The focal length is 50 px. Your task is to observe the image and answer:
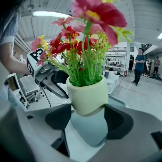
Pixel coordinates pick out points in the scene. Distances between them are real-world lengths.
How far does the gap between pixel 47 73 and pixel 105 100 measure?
192mm

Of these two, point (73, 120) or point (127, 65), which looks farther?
point (127, 65)

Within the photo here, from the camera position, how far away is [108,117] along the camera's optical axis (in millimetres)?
63

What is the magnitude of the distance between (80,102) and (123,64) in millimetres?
3796

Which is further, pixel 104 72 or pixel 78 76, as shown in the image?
pixel 104 72

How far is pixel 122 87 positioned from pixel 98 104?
221.0 centimetres

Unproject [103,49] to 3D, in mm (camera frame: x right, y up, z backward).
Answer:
(29, 43, -53)

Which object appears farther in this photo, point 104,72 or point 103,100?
point 104,72

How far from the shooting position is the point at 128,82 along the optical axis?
1.78 metres

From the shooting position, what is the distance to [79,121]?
0.735ft

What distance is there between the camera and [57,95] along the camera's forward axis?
136mm

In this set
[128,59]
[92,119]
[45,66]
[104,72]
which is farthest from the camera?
[128,59]

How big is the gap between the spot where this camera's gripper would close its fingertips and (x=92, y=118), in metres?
0.21

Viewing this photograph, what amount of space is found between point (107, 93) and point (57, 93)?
12.9 centimetres

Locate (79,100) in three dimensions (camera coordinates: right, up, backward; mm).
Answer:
(-2, -32, -74)

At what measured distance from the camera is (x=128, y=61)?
211.3 cm

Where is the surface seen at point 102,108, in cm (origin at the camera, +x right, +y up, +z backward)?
(4.1, -5.5, -8.1)

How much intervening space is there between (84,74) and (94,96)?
3.7cm

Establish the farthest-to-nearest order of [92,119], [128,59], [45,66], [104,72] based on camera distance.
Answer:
[128,59] > [104,72] > [92,119] > [45,66]

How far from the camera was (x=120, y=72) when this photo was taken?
2.50m

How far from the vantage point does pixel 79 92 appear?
0.07 meters

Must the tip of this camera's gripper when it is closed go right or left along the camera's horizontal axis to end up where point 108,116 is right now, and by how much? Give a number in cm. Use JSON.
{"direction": "right", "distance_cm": 3.8}

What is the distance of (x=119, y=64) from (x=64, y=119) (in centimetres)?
383.2

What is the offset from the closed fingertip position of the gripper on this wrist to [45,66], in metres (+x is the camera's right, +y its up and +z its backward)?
(-0.136, 0.102, -0.047)

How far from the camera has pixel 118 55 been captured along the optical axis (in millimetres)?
2379

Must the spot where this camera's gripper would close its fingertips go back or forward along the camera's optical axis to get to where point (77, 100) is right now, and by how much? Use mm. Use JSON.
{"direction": "back", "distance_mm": 31}

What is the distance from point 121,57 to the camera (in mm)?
2342
